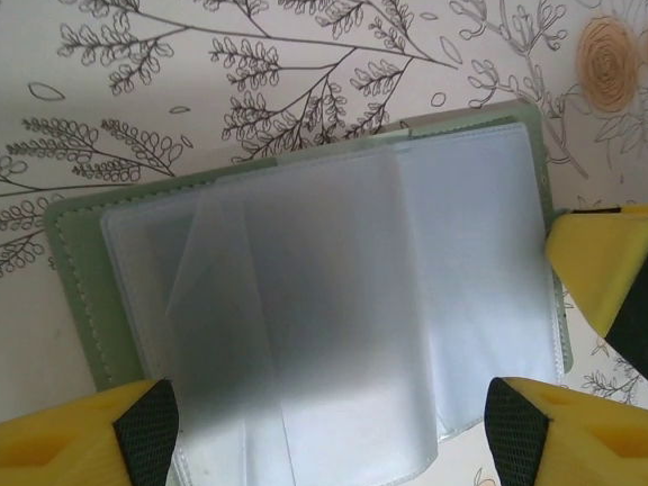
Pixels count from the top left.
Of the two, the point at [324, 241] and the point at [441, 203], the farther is the point at [441, 203].
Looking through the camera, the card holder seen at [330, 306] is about 11.9 cm away.
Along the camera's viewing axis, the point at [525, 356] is 16.1 cm out.
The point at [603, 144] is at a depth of 18.0 cm.
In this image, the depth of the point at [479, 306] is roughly 14.7 cm.
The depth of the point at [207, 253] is 10.9 cm.
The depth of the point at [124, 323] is 10.8 cm.
